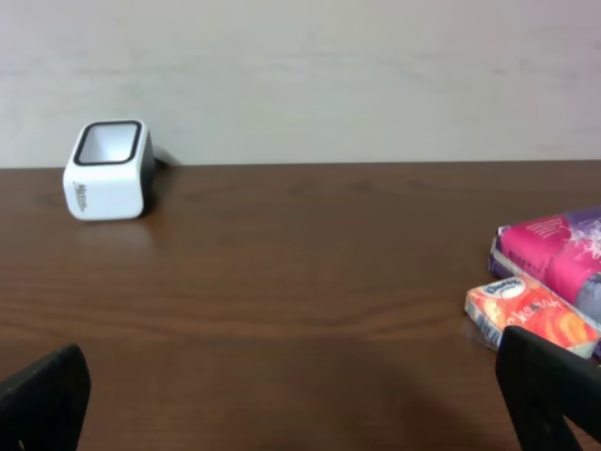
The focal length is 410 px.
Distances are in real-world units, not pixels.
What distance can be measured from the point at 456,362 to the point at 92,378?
0.871 ft

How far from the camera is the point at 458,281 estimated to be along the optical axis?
0.382 meters

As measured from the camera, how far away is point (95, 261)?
406 mm

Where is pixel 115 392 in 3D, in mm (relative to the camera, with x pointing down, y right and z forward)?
(117, -129, 277)

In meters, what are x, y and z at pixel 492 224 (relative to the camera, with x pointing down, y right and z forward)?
(-0.001, 0.216, 0.467)

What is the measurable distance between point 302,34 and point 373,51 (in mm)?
94

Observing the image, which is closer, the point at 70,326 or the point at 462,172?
the point at 70,326

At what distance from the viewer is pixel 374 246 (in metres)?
0.430

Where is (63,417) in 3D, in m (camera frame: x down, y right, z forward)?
(0.041, -0.051, 0.084)

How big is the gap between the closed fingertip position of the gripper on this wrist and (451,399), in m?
0.225

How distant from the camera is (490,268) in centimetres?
39.4

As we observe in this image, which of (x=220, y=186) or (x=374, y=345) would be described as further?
(x=220, y=186)

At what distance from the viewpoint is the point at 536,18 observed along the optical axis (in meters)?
0.515

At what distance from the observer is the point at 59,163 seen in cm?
59.8

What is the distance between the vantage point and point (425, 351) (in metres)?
0.311

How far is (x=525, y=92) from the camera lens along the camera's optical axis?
562mm

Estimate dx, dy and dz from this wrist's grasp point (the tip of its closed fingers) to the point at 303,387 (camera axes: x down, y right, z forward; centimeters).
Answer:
(7.8, 0.7, 18.8)

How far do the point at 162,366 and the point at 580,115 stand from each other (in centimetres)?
62.8

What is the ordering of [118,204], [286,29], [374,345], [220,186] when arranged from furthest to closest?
[220,186] > [286,29] > [118,204] > [374,345]

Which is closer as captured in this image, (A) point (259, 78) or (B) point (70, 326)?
(B) point (70, 326)

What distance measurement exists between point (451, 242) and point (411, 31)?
0.897ft

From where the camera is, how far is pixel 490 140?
597mm

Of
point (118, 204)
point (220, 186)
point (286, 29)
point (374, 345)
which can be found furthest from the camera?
point (220, 186)

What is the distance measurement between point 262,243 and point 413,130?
0.962 ft

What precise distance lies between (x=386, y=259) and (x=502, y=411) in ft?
0.566

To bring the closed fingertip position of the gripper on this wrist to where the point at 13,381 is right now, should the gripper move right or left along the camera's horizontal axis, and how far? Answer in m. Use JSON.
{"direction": "left", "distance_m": 0.050}

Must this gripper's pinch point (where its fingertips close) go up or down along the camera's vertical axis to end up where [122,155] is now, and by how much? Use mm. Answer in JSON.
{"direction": "up", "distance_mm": 115}
